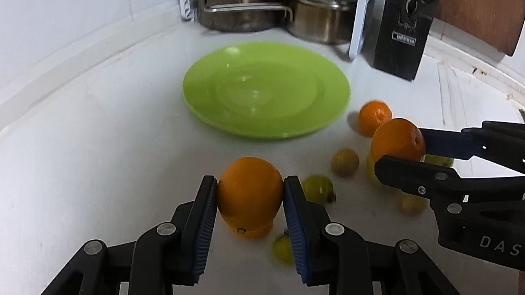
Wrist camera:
Could a parallel gripper set to 5 centimetres close around the larger orange @ x=249, y=190?
A) No
B) Yes
Answer: B
whats closer to the camera the black knife block @ x=395, y=42 or the larger orange @ x=249, y=190
A) the black knife block
B) the larger orange
Answer: B
How far off is the black knife block @ x=395, y=42 from the green plate @ x=249, y=90?
A) 55.5 centimetres
B) 25.7 centimetres
C) 119.8 centimetres
D) 258.3 centimetres
Answer: B
Can you tell how far the green plate @ x=249, y=90 is from the camera?
A) 59.7 centimetres
B) 10.2 centimetres
C) 18.3 centimetres
D) 33.1 centimetres
Answer: D
